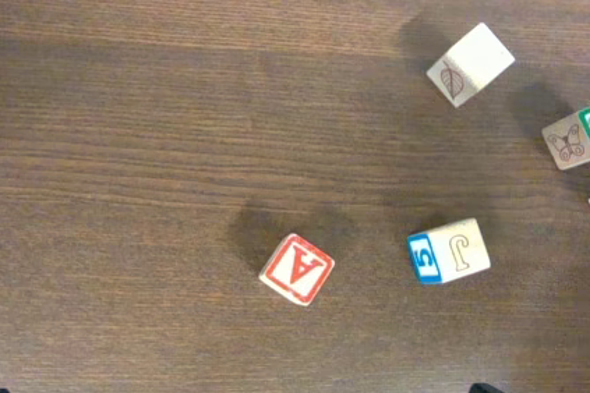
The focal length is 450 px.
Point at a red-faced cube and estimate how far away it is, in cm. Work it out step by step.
Location: (300, 265)
Edge pixels: (274, 254), (322, 286)
Span in pixels = √((322 - 274)² + (286 - 254)²) = 58 px
Physical span ≈ 3.1 cm
Distance = focal length × physical span / span in pixels = 450 × 3.1 / 58 = 24.1 cm
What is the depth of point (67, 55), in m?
0.285
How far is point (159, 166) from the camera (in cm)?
28.2
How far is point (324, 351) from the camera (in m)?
0.278
